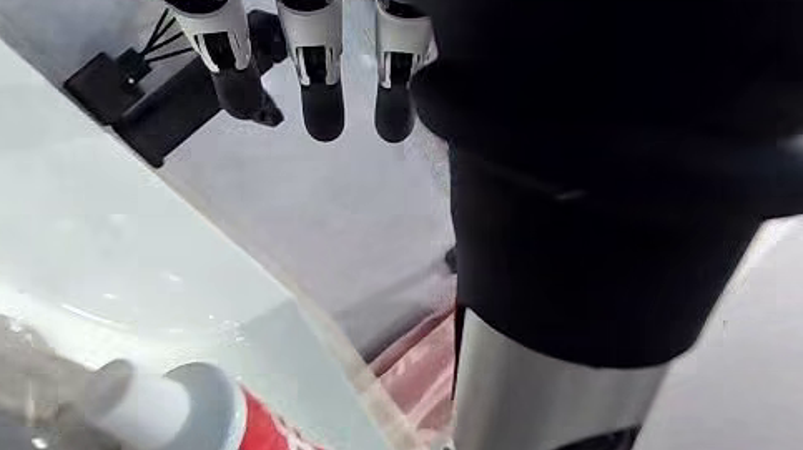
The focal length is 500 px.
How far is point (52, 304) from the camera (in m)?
0.356
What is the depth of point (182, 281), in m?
0.432
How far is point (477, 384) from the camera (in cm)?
7.5
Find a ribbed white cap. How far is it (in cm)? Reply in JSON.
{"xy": [140, 407], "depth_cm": 11.2}
